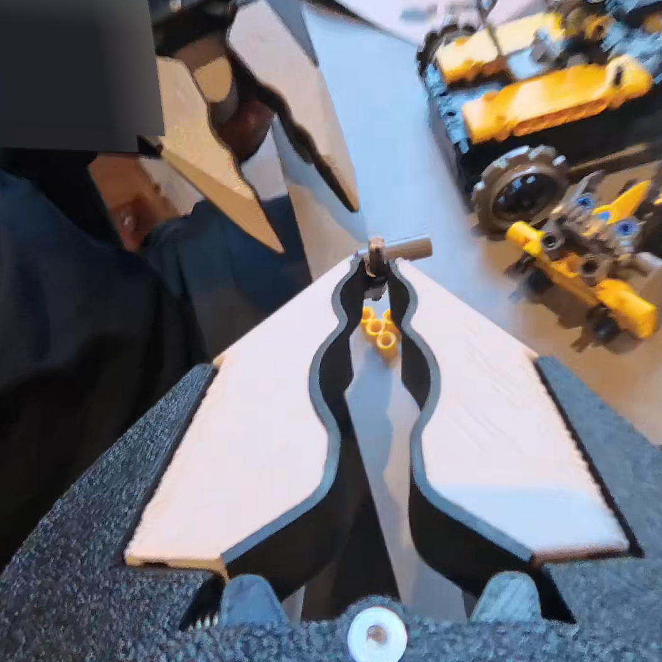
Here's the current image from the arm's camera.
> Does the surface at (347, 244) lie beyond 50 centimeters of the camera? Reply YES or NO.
NO
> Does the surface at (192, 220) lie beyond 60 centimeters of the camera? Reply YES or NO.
NO
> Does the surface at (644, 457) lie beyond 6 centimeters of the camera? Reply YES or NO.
YES
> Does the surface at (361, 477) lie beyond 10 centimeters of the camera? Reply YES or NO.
YES
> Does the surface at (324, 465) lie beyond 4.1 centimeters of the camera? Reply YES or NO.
YES
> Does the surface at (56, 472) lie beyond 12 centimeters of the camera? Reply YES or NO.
YES
